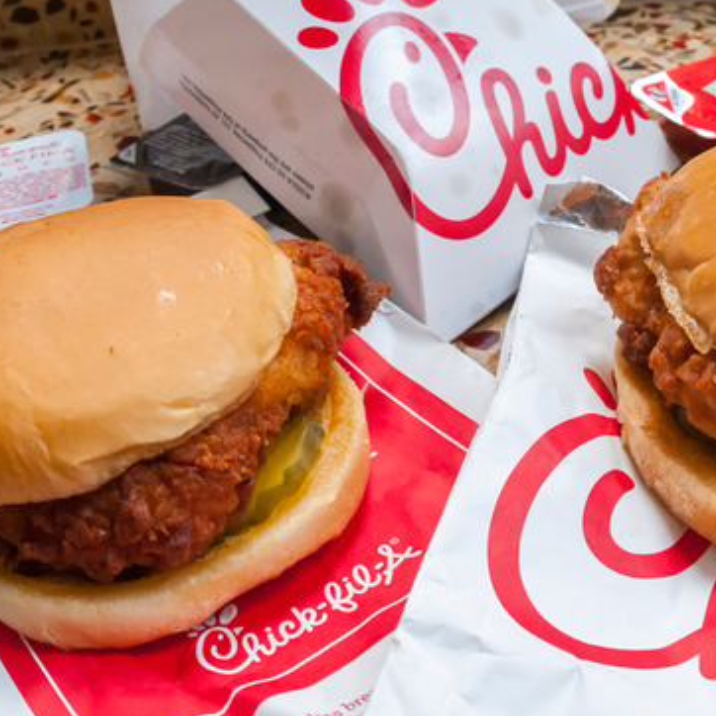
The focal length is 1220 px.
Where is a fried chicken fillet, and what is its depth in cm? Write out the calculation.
Pixel: (198, 465)
Edge pixels: (12, 568), (384, 287)
Size in pixels = √((384 - 12)² + (568 - 287)²) = 466 px
True size ≈ 10.0 cm
Distance = focal length · true size / size in pixels = 1220 · 10.0 / 466 = 26.2 cm
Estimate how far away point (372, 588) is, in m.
0.28
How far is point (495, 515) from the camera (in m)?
0.28
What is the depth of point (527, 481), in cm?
28.9
